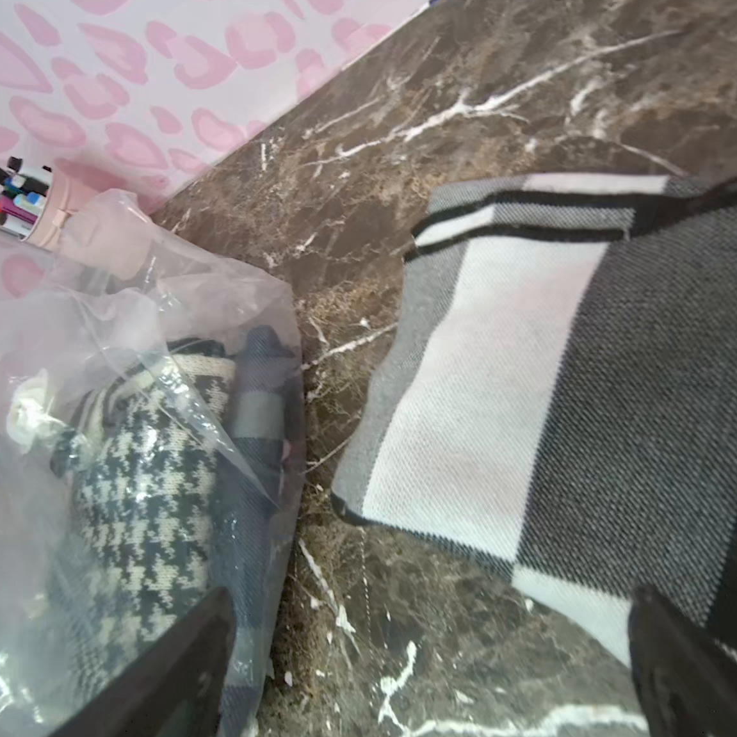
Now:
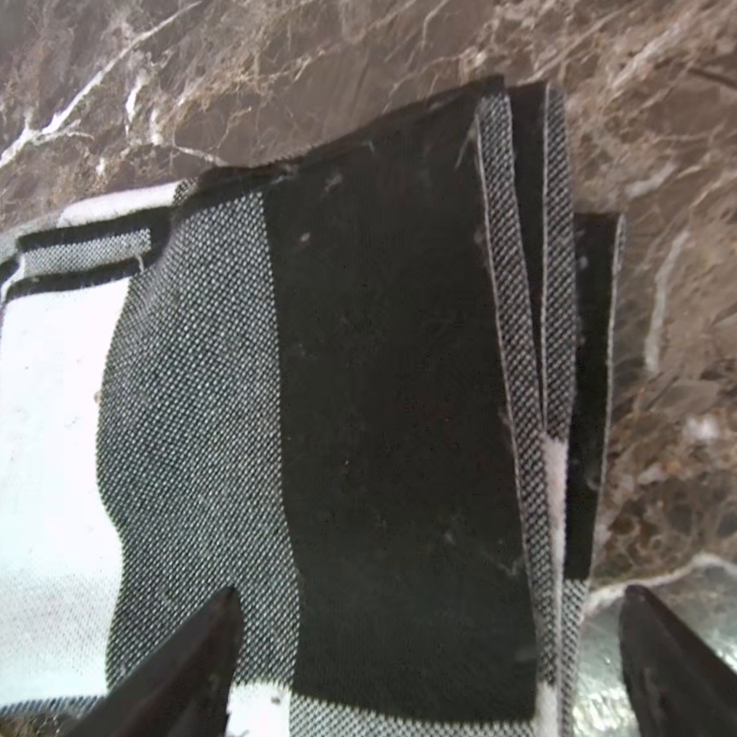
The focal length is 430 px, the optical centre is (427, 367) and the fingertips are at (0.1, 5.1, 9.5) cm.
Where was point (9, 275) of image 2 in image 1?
[461, 215]
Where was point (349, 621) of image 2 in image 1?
out of view
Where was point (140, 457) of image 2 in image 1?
[603, 385]
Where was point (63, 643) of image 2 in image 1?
[484, 505]
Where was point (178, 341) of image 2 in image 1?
[685, 305]
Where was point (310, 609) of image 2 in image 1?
out of view
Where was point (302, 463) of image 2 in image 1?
out of view
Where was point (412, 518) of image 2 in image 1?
out of view
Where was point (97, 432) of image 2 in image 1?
[564, 350]
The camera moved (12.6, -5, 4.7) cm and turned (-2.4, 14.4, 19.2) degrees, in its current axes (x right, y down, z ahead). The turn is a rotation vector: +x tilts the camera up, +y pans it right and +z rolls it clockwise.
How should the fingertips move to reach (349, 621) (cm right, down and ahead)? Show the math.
Same point in image 1: out of view, so can't triangulate
Depth ≈ 13.1 cm
Right of the camera ≈ -2.4 cm
Down from the camera ≈ 7.2 cm
Offset = (right, down, depth) - fingertips = (-2.4, 7.2, 13.1) - (0.1, 5.1, 9.5) = (-2.5, 2.1, 3.6) cm
If I closed now, would that point be between the fingertips? no
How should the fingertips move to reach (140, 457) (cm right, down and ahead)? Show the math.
Same point in image 1: (603, 385)
Lens distortion: small
With the camera's turn undone = (603, 385) rotated by (2.4, -14.4, -19.2) degrees = (482, 329)
Parallax in x = 482 - 140 = 342 px
Pixels from centre = 482 - 427 = 55 px
Depth = (focal length * move right - pixels from centre * move ahead) / parallax = (430 * 12.6 - 55 * 4.7) / 342 = (5418 - 258.5) / 342 = 5159.5 / 342 = 15.1 cm
Right of the camera ≈ -10.1 cm
Down from the camera ≈ 3.0 cm
Offset = (right, down, depth) - fingertips = (-10.1, 3.0, 15.1) - (0.1, 5.1, 9.5) = (-10.2, -2.1, 5.6) cm
If I closed now, would that point be between the fingertips? no
